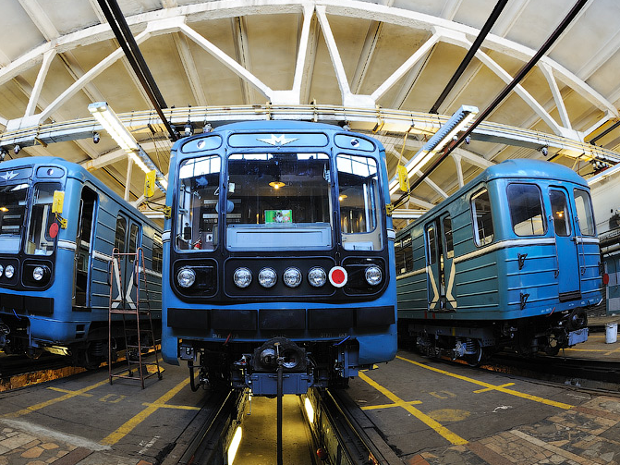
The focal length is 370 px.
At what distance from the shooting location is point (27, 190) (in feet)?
17.4

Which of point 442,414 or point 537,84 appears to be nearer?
point 442,414

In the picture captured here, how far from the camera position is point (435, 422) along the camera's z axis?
4093mm

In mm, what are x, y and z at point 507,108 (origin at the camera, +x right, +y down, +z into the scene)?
(6644, -4231, 13375)

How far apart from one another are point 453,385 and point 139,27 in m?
11.3

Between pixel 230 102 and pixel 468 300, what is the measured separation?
10.5 m

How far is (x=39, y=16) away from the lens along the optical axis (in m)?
9.51

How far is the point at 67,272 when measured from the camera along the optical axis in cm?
516

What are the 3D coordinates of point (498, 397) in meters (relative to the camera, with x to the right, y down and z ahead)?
(2.31, 2.05, 4.92)

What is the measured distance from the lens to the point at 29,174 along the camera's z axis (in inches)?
210

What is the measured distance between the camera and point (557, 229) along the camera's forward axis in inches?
250

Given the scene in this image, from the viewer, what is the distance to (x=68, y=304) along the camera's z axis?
16.8 ft

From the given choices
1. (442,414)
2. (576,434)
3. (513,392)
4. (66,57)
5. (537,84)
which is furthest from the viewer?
(537,84)

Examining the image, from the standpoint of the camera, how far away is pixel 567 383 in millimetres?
6047

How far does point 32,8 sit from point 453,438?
13237 millimetres

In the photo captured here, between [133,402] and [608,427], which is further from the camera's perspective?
[133,402]

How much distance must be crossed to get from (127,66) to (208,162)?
9.57m

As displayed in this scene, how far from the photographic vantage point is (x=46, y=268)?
503cm

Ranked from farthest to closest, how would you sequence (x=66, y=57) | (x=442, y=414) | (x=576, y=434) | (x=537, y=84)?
(x=537, y=84), (x=66, y=57), (x=442, y=414), (x=576, y=434)

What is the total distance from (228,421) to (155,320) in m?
6.02

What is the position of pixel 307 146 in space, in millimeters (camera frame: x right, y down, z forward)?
(-47, -911, 3931)

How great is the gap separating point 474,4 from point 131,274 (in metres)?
11.1

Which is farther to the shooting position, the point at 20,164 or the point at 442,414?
the point at 20,164
